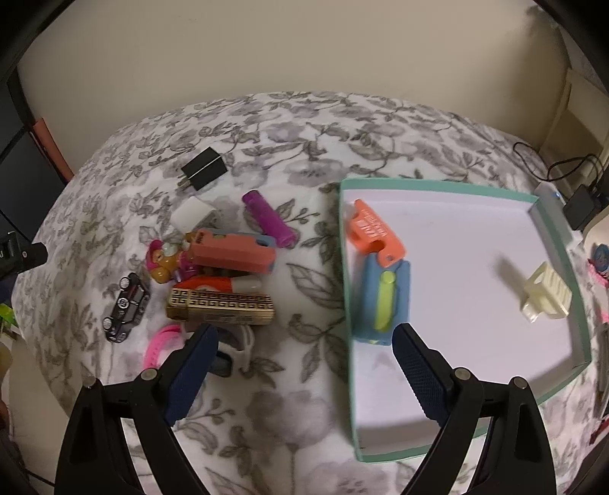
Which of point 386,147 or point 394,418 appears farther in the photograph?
point 386,147

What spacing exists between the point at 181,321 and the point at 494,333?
0.846 ft

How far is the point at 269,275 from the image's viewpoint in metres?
0.202

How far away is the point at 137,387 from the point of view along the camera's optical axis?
57 mm

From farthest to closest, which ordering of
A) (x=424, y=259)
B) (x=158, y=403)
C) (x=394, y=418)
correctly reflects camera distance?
(x=424, y=259) > (x=394, y=418) > (x=158, y=403)

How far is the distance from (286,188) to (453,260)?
190mm

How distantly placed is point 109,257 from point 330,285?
28.6 cm

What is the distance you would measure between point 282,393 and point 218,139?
1.207 ft

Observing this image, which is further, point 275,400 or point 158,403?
point 275,400

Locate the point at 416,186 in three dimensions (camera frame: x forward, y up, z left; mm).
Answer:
(209, 77, -114)

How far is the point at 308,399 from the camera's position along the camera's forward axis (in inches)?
5.86

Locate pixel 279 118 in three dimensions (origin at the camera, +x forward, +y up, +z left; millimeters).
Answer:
(343, 242, 41)

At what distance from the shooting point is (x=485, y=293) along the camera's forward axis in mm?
167

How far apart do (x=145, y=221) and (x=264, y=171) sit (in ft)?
0.567

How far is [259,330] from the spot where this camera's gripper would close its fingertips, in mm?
63

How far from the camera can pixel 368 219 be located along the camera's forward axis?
19.2cm

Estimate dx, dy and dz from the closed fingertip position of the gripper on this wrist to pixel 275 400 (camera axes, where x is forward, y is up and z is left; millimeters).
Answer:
(20, -65, 22)

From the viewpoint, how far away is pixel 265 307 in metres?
0.169

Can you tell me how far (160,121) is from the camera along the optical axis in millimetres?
450

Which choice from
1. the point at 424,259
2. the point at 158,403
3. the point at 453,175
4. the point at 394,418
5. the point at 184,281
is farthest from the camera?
the point at 453,175

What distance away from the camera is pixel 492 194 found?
0.201 metres

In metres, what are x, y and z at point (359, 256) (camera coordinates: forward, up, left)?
(0.197, 0.005, -0.048)

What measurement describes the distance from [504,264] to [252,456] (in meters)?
0.290

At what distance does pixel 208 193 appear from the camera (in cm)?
26.5

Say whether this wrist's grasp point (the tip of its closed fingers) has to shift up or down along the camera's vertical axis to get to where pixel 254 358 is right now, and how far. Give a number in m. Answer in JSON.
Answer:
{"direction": "down", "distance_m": 0.038}

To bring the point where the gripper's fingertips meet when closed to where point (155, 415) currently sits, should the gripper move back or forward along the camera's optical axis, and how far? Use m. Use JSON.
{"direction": "back", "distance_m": 0.082}

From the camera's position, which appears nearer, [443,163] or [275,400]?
[275,400]
